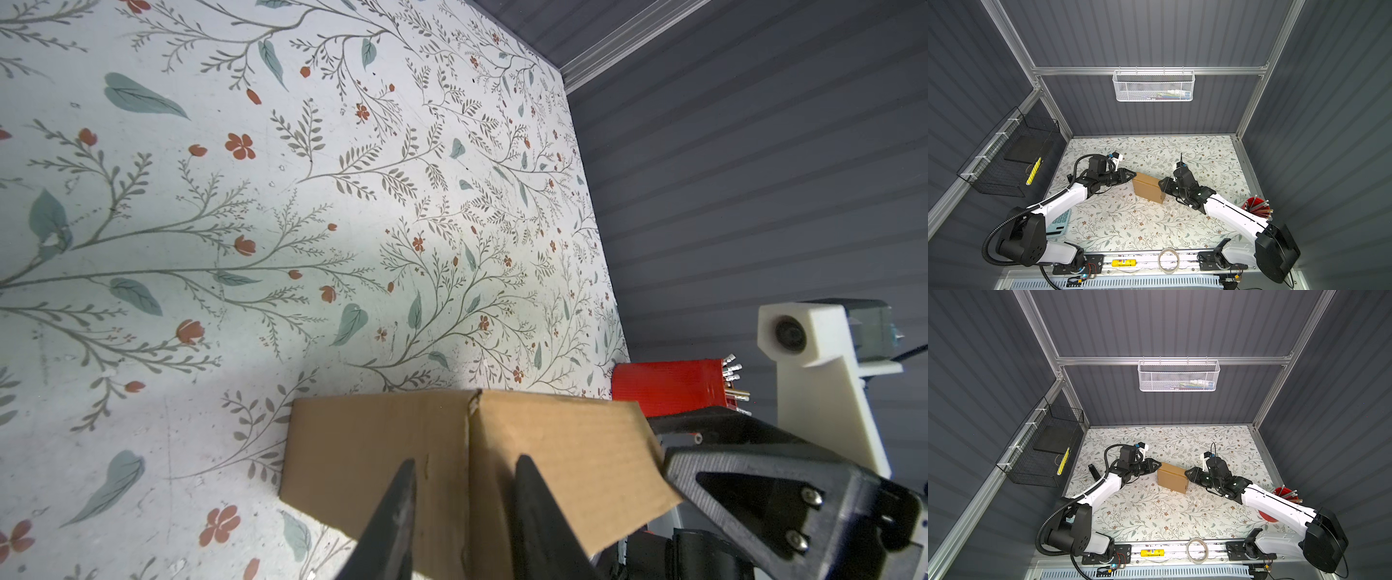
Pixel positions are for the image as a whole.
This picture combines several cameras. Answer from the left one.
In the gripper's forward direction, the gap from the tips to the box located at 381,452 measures 1.1 inches.
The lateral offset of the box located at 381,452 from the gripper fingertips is 1.3 inches to the left.
